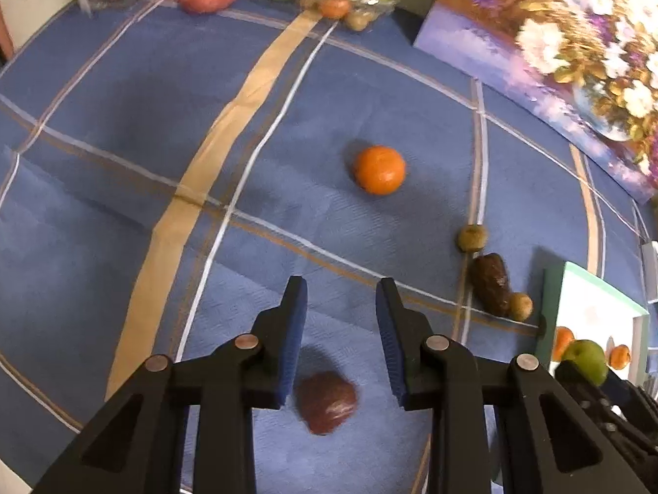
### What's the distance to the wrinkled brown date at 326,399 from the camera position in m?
Approximately 0.151 meters.

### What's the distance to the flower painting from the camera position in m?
Approximately 0.232 meters.

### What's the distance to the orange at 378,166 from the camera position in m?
Approximately 0.218 meters.

